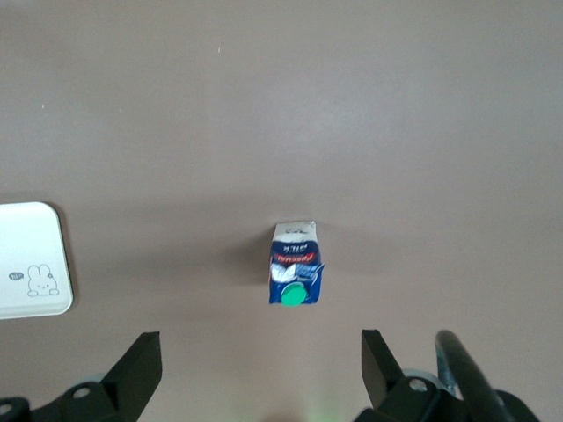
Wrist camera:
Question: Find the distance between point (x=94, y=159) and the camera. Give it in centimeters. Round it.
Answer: 61 centimeters

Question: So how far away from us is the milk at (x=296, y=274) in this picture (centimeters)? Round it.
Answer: 45 centimeters

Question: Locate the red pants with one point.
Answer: I can't find the red pants in this picture.

